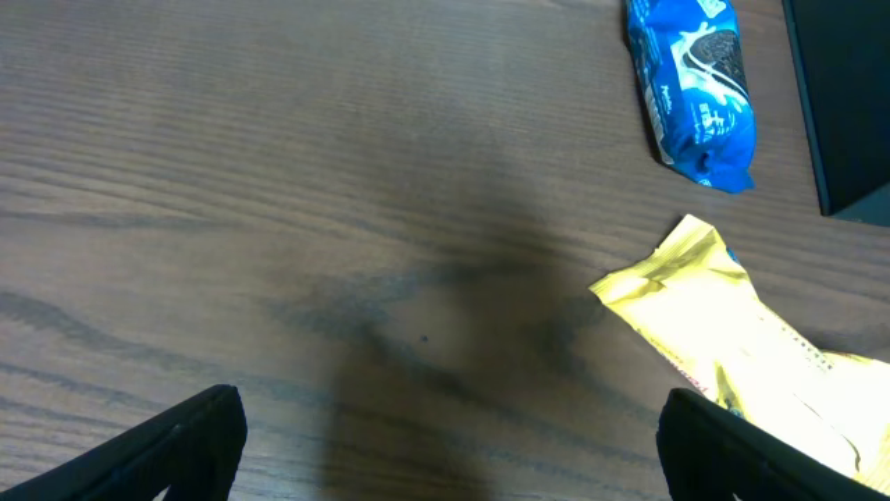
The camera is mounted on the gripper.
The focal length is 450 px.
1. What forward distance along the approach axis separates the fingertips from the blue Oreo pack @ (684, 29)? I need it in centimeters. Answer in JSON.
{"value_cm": 19.2}
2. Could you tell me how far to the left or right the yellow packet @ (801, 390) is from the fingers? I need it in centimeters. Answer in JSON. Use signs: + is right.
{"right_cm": 13.3}
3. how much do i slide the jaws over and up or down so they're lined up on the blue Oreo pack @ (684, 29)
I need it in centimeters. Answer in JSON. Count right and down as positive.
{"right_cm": 12.5, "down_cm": -7.3}
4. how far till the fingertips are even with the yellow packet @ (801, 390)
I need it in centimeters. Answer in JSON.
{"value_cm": 5.7}
